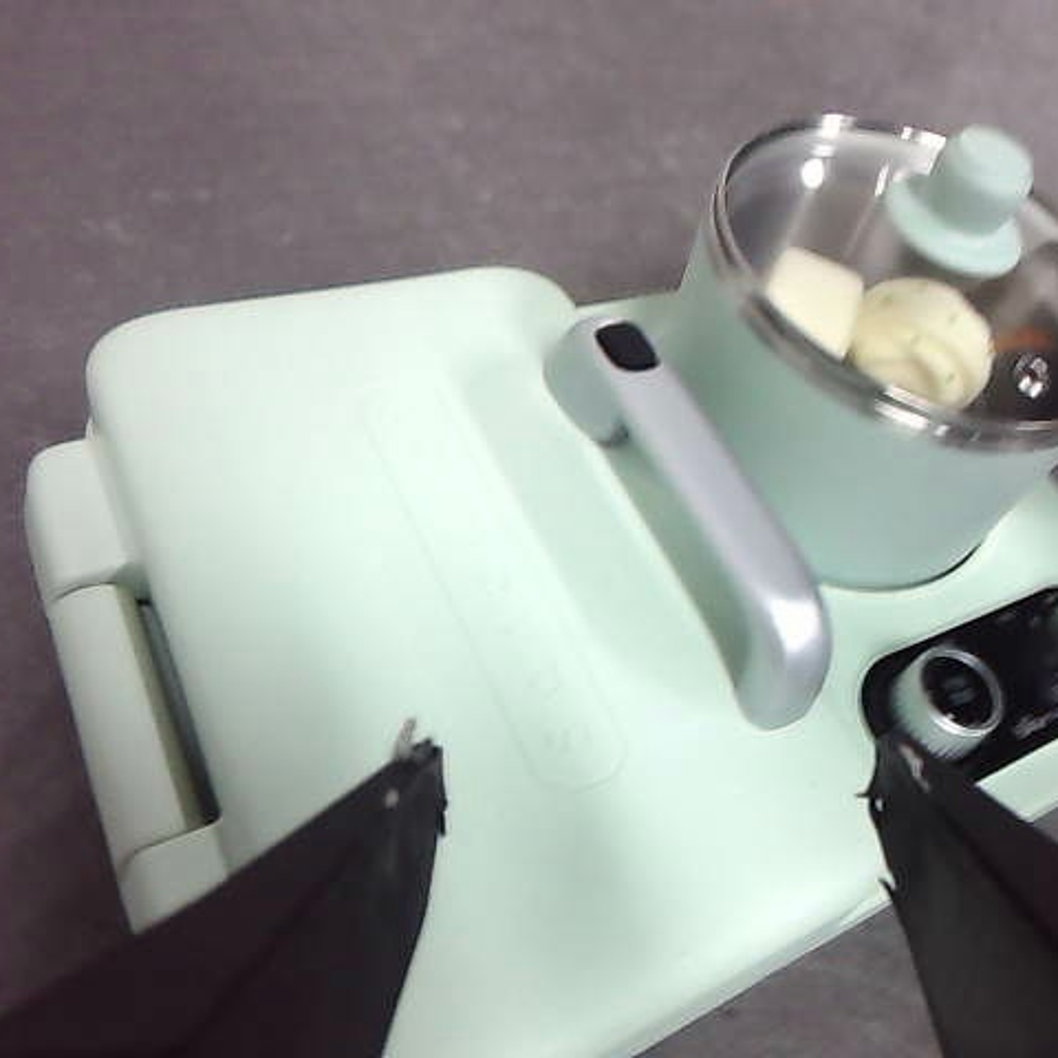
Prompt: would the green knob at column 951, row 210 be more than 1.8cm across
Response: Yes.

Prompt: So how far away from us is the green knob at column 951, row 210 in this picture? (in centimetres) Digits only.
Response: 32.4

